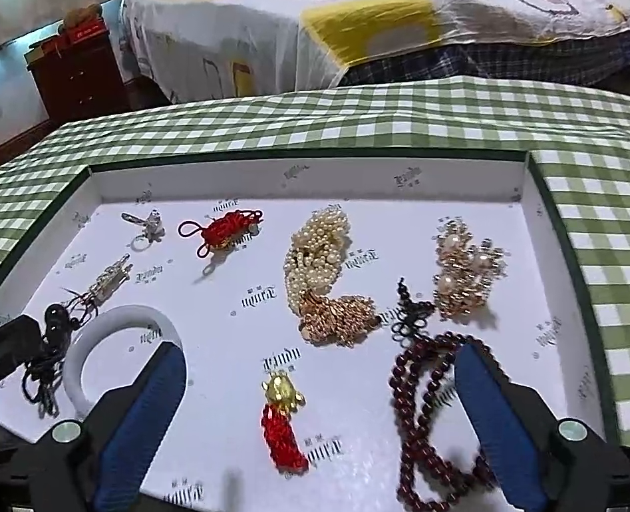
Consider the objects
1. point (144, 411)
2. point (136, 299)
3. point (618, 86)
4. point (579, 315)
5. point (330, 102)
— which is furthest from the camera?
point (618, 86)

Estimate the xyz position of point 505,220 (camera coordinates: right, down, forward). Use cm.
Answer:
(11.6, -2.1, 23.0)

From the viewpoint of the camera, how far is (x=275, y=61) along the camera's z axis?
538 mm

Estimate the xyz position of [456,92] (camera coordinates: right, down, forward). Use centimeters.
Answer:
(15.6, -18.0, 40.9)

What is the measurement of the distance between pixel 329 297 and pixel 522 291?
0.330 feet

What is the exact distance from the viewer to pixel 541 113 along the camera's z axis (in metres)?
0.368

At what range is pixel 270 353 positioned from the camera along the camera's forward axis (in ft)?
0.622

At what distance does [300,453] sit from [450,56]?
604 mm

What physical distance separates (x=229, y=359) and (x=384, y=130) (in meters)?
0.214

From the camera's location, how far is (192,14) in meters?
0.813

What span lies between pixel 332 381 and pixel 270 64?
51.8 cm

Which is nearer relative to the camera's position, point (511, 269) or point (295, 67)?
point (511, 269)

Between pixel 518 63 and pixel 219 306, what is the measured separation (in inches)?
29.00

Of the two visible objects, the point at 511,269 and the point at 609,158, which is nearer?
the point at 511,269

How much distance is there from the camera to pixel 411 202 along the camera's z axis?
25.4cm

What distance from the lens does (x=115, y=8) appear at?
5.885 ft

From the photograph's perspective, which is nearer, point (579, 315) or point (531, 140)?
point (579, 315)

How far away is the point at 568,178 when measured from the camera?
252 millimetres

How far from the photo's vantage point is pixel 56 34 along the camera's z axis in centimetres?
166.7

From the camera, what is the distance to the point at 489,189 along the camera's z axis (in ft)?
0.791

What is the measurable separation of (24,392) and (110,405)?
164mm

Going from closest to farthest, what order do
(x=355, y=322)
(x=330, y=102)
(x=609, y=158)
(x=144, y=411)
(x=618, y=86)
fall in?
(x=144, y=411)
(x=355, y=322)
(x=609, y=158)
(x=330, y=102)
(x=618, y=86)

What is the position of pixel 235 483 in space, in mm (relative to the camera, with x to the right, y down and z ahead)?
(-32, 91, 145)
